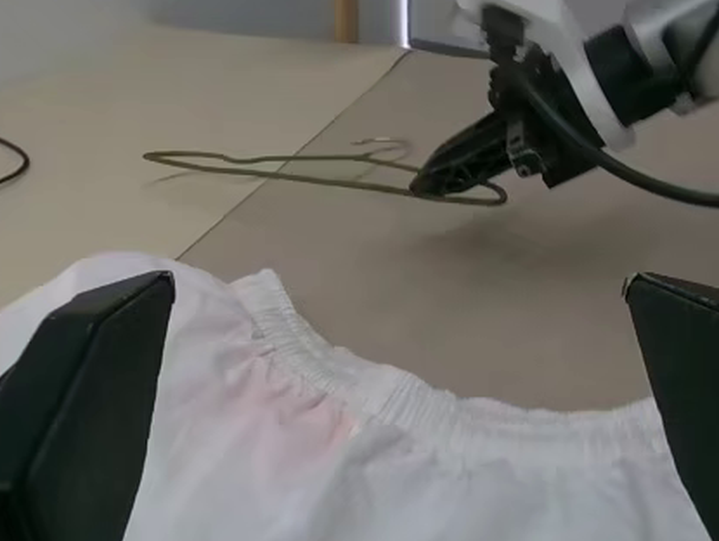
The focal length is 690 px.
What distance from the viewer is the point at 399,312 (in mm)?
378

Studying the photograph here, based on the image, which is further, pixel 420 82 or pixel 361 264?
pixel 420 82

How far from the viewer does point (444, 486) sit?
27.1 cm

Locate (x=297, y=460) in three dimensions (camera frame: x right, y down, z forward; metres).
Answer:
(-0.025, 0.076, 0.273)

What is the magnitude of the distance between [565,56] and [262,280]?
0.183 metres

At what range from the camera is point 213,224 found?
460 mm

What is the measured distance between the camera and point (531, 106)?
32.6 centimetres

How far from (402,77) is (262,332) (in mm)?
445

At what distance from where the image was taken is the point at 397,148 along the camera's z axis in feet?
1.808

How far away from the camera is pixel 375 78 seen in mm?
695

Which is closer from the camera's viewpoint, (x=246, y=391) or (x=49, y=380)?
(x=49, y=380)

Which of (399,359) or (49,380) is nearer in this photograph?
(49,380)

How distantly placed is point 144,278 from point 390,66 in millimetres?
673

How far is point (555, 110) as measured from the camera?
0.323 metres

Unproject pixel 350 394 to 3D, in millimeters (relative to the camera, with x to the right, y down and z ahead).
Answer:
(-4, 55, 302)

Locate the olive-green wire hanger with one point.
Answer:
(283, 163)

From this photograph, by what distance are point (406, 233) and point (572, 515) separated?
0.225 metres

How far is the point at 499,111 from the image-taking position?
0.345 metres
